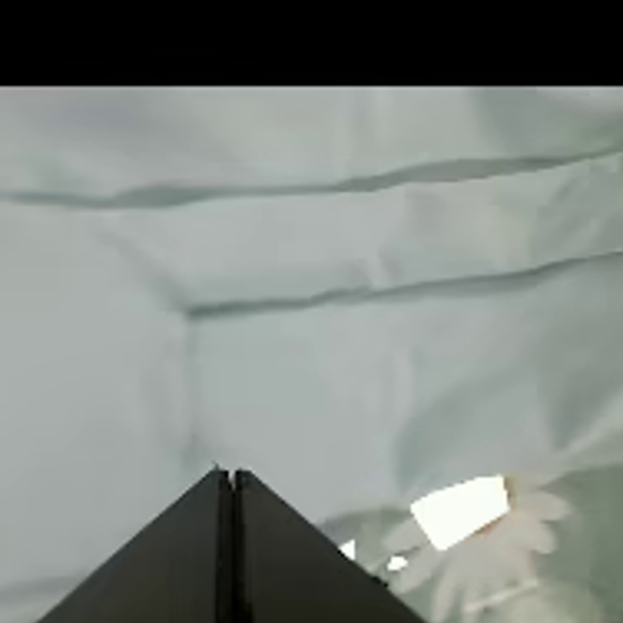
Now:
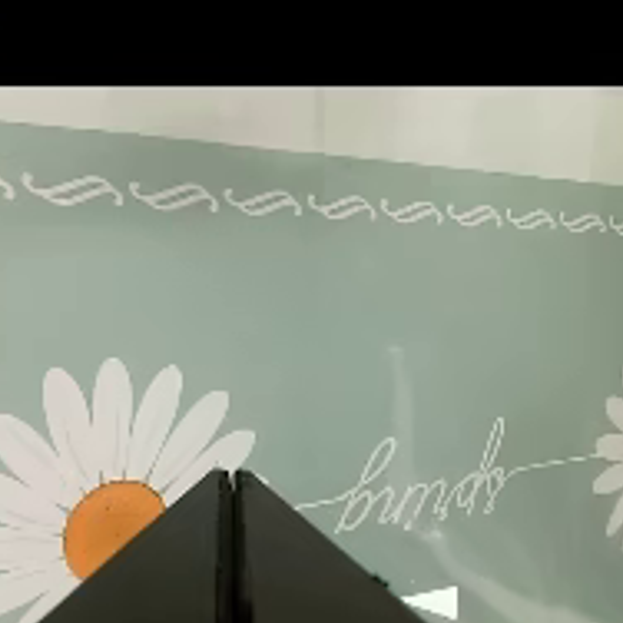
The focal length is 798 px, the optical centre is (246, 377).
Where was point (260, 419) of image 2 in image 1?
out of view
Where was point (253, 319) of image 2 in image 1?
out of view
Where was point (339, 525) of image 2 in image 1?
out of view
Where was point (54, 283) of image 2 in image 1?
out of view
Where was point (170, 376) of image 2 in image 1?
out of view
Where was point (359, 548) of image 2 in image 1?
out of view
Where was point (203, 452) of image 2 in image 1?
out of view
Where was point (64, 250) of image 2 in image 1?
out of view
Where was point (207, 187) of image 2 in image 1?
out of view
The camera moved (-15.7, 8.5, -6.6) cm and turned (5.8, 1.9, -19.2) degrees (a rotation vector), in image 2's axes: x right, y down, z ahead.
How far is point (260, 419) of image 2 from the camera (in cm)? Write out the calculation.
Same point in image 1: out of view, so can't triangulate
Depth ≈ 29.5 cm
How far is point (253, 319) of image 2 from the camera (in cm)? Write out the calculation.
Same point in image 1: out of view, so can't triangulate
Depth ≈ 28.8 cm
